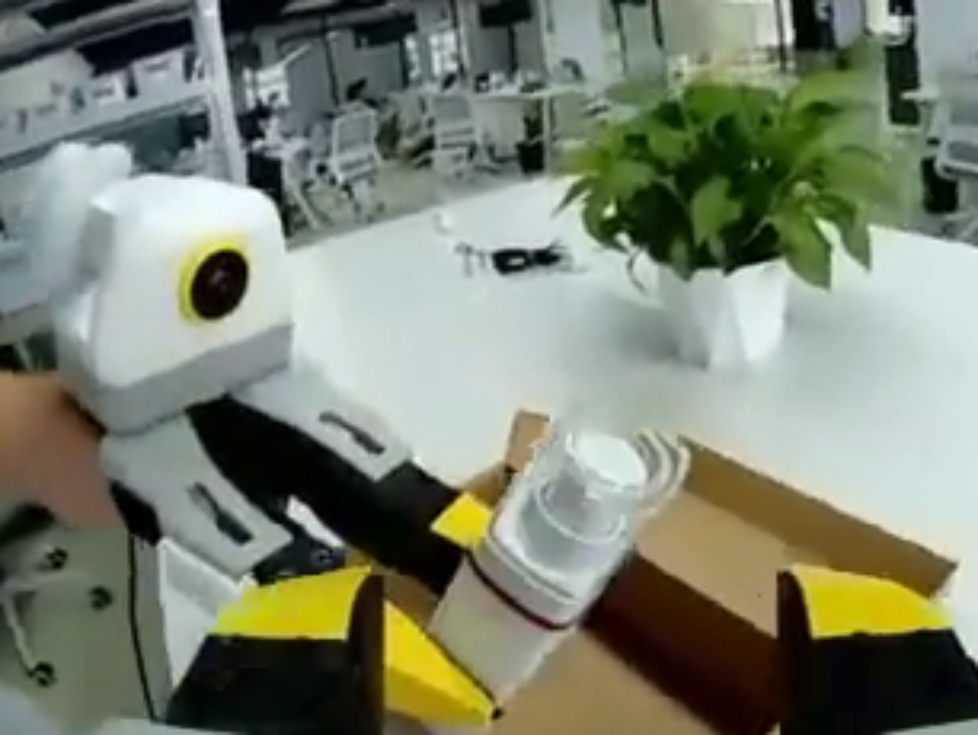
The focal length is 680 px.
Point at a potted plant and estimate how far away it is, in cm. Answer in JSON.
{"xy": [727, 183], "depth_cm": 61.9}
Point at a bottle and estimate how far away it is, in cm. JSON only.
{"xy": [570, 516], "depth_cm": 11.9}
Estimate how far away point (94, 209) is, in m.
0.155
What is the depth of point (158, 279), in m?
0.157
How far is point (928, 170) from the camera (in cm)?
337.8
